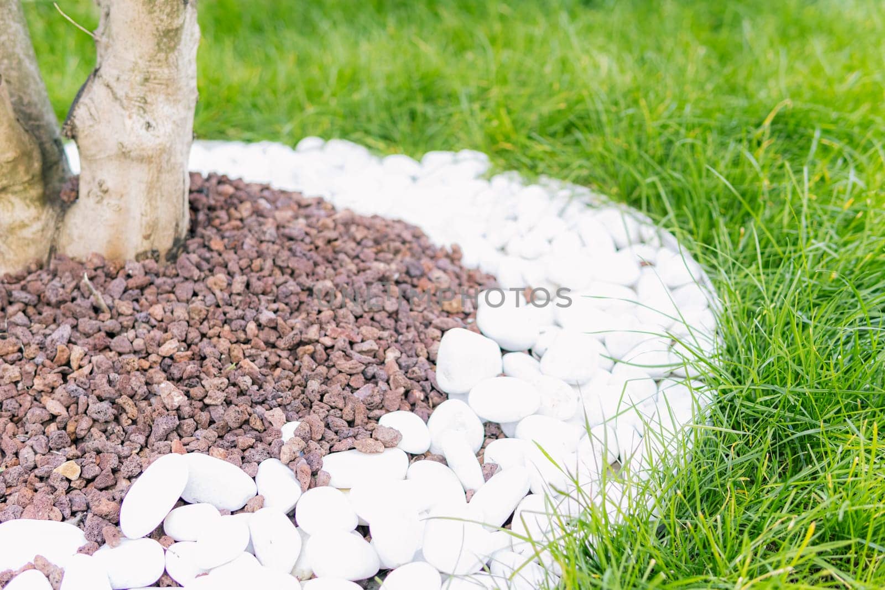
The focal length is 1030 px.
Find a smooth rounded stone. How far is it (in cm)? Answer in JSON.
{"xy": [153, 495], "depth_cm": 77.0}
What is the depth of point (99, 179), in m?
0.942
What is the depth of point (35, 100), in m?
0.938
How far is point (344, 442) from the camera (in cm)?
84.9
